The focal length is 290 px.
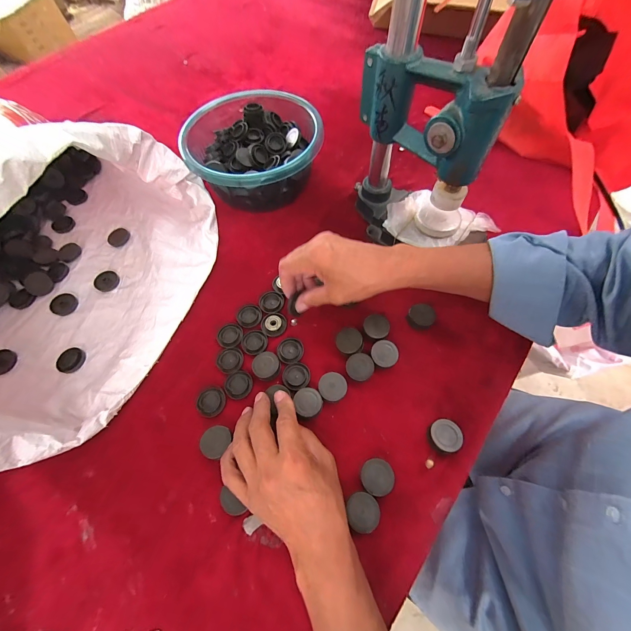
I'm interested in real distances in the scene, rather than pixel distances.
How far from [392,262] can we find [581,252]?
0.181m

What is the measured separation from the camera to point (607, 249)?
0.274 m

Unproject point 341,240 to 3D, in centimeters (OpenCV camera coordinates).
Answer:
(2.8, -8.1, 31.2)

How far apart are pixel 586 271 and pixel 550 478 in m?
0.233

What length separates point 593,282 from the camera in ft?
0.910

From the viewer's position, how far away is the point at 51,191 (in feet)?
1.665

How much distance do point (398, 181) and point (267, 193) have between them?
9.00 inches

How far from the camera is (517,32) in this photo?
0.219 meters

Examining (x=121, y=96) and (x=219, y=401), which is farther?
(x=121, y=96)

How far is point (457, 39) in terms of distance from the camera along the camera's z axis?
0.692 m

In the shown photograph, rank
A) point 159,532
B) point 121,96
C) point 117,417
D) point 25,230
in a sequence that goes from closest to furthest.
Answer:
point 159,532, point 117,417, point 25,230, point 121,96

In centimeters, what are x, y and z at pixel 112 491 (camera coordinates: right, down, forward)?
(-21.8, 19.0, 31.1)

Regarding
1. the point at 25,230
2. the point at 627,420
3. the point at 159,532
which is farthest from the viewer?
the point at 25,230

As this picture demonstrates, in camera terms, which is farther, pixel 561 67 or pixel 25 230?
pixel 25 230

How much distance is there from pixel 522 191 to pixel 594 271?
29.6 cm

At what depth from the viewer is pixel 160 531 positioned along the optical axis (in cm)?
29.6

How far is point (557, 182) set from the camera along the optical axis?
19.56 inches

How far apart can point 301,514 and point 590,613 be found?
8.81 inches

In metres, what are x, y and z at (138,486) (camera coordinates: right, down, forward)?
(-0.192, 0.186, 0.314)

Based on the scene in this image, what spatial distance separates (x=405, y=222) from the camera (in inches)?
16.26

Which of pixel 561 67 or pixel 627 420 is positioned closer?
pixel 627 420

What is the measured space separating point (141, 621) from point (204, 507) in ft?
0.318

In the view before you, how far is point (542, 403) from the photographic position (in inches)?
19.10
